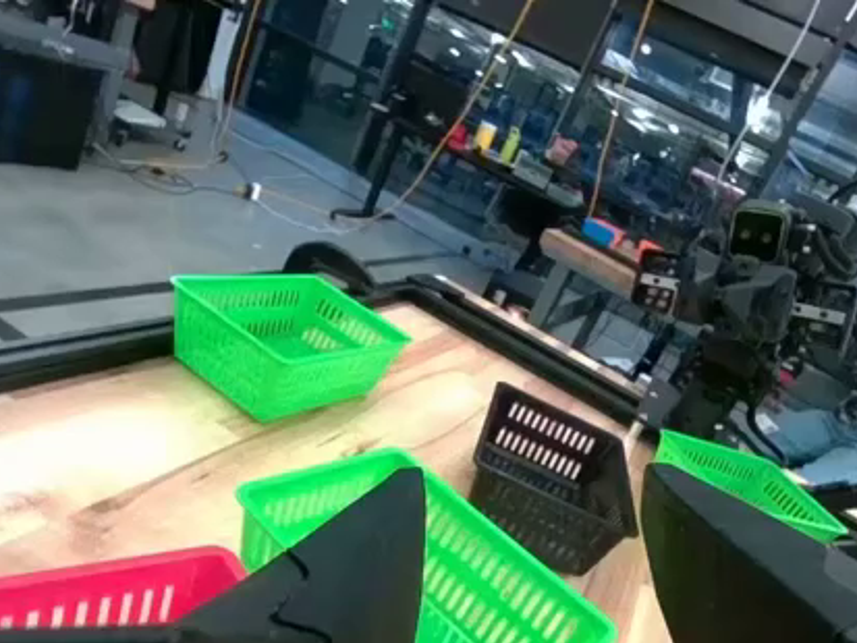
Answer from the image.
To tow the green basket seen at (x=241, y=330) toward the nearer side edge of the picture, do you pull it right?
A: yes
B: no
B
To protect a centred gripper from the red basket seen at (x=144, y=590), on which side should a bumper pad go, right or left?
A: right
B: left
B
